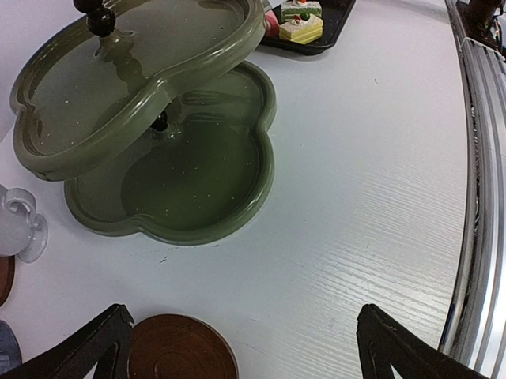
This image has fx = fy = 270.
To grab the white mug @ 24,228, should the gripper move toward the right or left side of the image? Left.
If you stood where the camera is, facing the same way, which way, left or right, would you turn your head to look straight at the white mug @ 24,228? Left.
